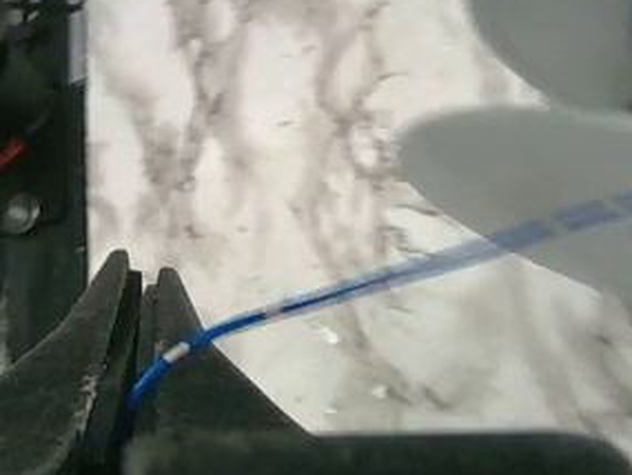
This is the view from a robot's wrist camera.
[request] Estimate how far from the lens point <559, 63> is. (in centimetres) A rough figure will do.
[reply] 29 centimetres
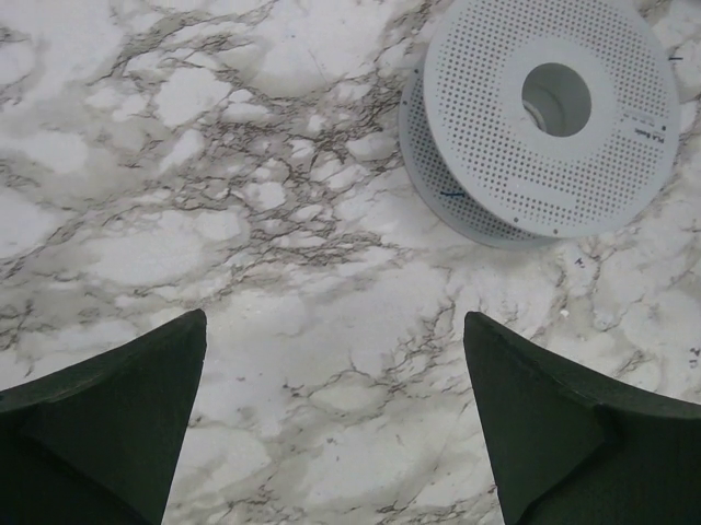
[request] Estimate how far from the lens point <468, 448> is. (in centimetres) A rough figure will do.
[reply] 34 centimetres
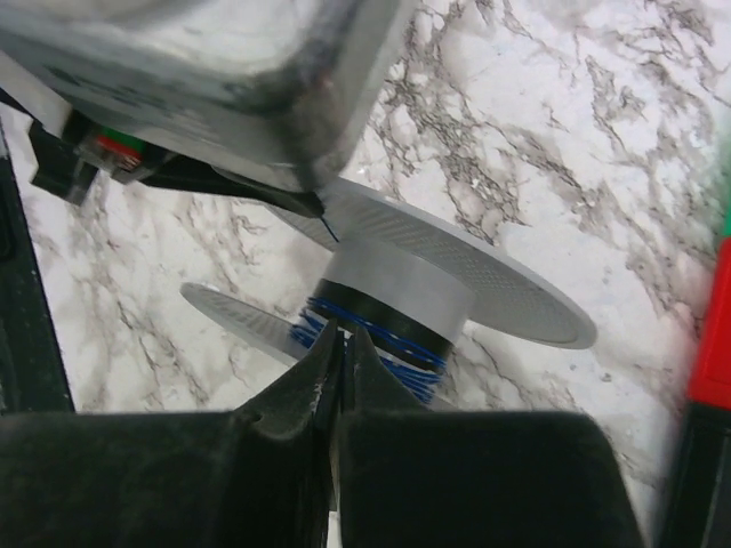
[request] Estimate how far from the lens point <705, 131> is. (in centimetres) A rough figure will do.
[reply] 36 centimetres
